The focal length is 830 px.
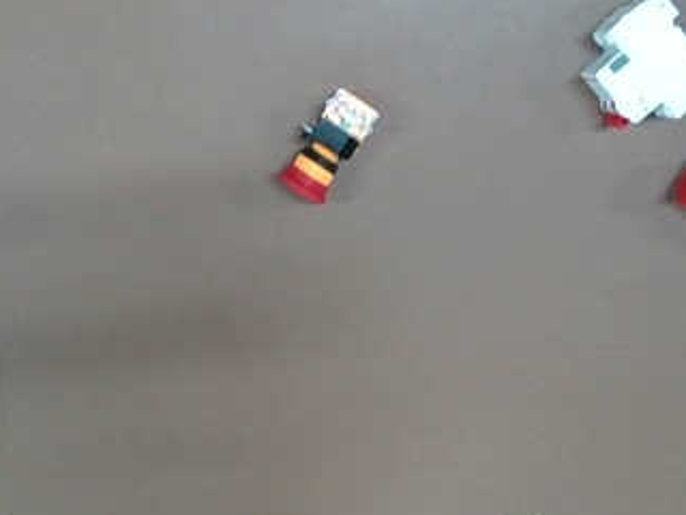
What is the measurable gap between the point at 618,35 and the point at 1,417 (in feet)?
1.723

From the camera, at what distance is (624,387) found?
2.078 ft

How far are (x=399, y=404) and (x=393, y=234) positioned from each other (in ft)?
0.430

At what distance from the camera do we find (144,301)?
0.612 metres

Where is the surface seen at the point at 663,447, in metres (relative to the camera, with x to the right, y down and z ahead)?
(0.245, 0.145, 0.646)

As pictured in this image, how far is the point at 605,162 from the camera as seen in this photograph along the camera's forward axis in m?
0.594

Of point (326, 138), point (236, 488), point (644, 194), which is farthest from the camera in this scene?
point (236, 488)

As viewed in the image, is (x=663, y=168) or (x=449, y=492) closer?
(x=663, y=168)

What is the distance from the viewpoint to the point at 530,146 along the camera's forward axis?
1.938ft

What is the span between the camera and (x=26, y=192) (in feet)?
1.943

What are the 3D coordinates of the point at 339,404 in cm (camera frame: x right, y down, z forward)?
(-0.3, 11.1, 63.3)

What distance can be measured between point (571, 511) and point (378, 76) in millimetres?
368

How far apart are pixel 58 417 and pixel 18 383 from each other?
4.1cm

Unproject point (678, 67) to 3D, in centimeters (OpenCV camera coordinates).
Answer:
(21.9, -12.4, 54.7)

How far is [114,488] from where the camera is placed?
646 mm

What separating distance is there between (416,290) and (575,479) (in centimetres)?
19.7

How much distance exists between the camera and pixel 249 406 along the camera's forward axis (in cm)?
63.2

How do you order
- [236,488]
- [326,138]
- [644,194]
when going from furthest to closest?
[236,488]
[644,194]
[326,138]

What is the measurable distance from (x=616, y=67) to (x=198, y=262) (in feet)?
1.044

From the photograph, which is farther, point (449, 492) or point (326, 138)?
point (449, 492)

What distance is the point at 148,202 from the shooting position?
59.5cm

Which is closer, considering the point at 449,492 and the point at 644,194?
the point at 644,194

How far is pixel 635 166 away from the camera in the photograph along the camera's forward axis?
59.5 cm
